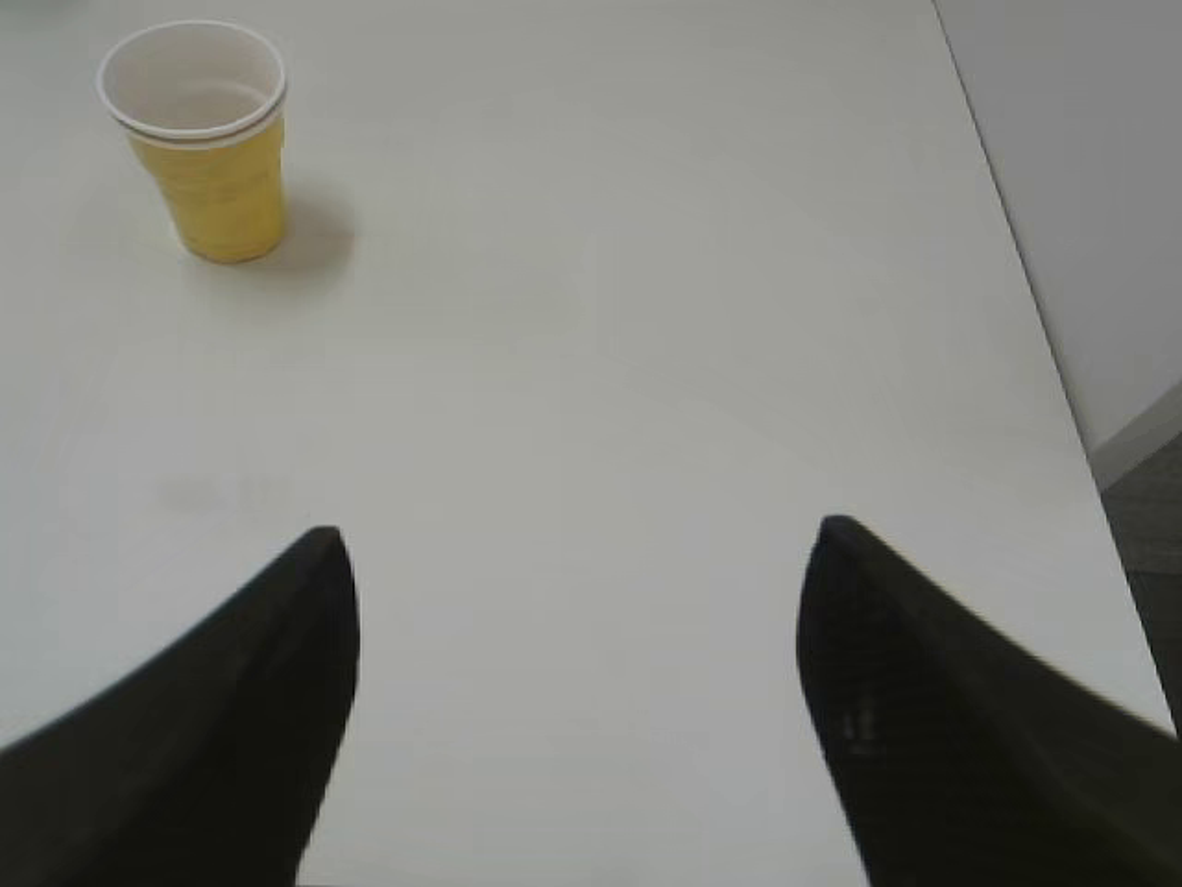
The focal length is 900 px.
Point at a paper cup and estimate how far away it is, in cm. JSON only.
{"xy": [196, 139], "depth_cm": 34.6}
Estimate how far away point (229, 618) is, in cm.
9.2
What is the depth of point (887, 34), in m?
0.59
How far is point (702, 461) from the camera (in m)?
0.41
